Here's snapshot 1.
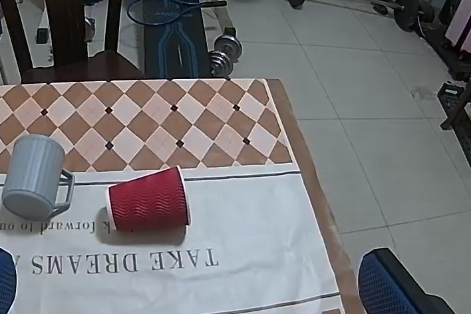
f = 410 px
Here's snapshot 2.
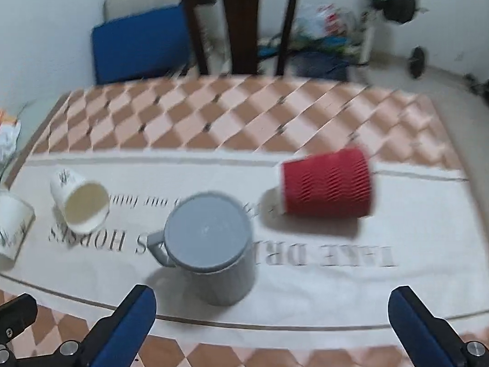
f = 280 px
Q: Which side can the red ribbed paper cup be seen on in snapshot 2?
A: right
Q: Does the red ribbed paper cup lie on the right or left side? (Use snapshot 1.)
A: left
